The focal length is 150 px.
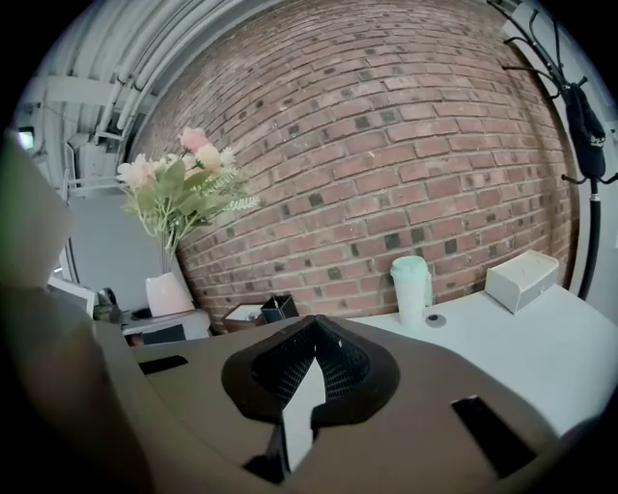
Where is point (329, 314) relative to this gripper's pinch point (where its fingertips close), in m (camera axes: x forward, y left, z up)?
(0.384, -0.066, -0.191)

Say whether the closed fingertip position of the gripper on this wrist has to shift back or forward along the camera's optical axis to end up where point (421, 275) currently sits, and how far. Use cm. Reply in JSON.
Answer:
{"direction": "forward", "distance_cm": 17.5}

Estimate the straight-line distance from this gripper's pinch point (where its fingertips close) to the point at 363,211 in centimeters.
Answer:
35.2

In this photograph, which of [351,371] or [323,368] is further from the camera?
[323,368]

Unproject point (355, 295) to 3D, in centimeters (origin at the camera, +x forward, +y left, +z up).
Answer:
(45.1, -13.9, -16.3)

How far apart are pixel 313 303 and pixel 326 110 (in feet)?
2.073

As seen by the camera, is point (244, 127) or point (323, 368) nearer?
point (323, 368)

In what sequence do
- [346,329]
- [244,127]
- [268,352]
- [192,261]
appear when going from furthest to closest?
[192,261]
[244,127]
[346,329]
[268,352]

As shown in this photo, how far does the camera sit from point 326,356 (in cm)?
8.6

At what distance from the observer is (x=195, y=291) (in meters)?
0.716

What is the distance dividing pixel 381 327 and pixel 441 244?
0.987ft

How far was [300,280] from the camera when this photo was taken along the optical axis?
491mm

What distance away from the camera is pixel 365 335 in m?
0.079

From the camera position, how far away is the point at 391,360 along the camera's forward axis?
1.98 inches

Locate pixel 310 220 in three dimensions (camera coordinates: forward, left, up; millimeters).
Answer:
(436, 8, 76)

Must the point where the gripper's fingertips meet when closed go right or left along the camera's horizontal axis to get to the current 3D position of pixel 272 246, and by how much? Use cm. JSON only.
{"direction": "left", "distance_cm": 13.1}

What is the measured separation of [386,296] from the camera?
42.3 centimetres

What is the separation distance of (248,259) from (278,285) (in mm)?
153

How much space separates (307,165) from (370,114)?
24.1 centimetres

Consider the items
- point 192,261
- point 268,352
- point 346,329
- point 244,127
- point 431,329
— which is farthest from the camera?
point 192,261

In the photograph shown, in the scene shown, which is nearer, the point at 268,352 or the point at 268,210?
the point at 268,352

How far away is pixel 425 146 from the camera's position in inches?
11.78

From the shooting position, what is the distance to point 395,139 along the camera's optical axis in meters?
0.319

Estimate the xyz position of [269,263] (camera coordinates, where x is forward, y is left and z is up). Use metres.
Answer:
(0.511, 0.155, -0.066)

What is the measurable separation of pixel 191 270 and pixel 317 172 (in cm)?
82.5

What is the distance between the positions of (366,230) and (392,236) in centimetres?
7.7

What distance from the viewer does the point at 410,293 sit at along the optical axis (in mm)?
300
